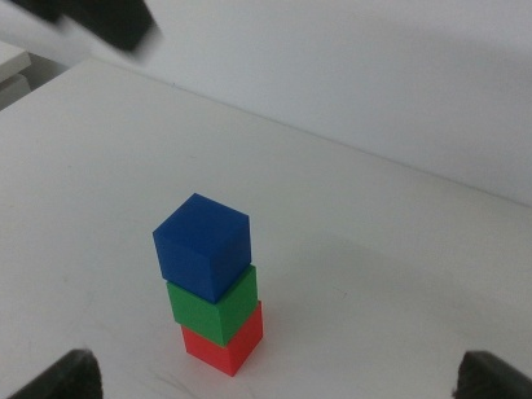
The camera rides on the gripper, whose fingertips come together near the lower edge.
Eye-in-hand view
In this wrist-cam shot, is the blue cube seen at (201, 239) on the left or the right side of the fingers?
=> left
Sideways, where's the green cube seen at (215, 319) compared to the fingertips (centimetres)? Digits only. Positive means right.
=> -3.3
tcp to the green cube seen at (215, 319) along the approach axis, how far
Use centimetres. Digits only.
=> 28.9
